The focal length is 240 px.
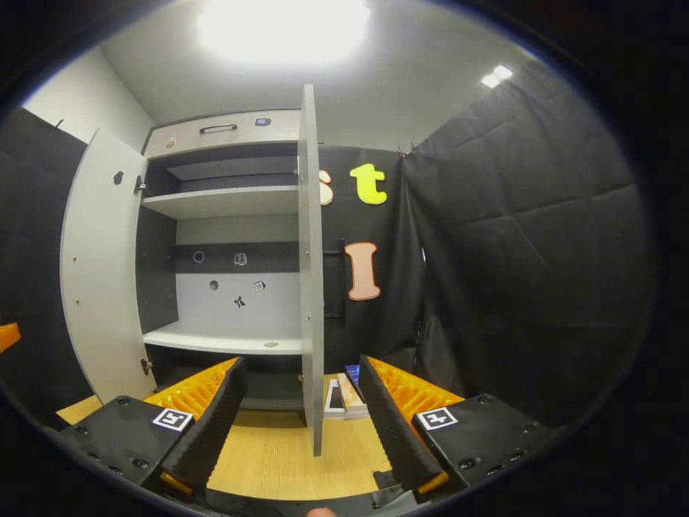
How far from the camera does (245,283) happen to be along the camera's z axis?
74.9 cm

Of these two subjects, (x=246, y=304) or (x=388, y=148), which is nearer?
(x=246, y=304)

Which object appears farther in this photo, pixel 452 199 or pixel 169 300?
pixel 452 199

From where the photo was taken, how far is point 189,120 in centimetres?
49.1

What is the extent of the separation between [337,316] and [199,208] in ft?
2.639

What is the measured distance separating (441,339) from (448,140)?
1.114m

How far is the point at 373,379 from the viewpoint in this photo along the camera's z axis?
116mm

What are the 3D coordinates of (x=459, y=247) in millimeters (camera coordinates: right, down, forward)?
(515, -57, 932)

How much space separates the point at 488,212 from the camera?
0.786m

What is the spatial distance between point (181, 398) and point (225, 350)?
490 mm

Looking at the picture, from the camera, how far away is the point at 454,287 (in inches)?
37.35

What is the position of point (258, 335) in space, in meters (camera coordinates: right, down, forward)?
(-0.249, 0.264, 0.620)

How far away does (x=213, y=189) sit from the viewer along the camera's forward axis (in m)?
0.741

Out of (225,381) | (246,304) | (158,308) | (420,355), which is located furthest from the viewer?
(420,355)

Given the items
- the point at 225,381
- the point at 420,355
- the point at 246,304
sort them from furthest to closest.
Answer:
the point at 420,355, the point at 246,304, the point at 225,381

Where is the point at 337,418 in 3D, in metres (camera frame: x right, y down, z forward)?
(0.008, 0.557, 0.550)

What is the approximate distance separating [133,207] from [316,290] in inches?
23.30

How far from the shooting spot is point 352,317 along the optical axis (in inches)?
43.10

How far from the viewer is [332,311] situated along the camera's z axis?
1074mm

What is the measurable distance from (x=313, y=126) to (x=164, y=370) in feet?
2.763

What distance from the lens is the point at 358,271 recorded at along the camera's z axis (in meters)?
1.140

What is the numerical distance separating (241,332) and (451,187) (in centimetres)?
110.9

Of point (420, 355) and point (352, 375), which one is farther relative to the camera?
point (420, 355)
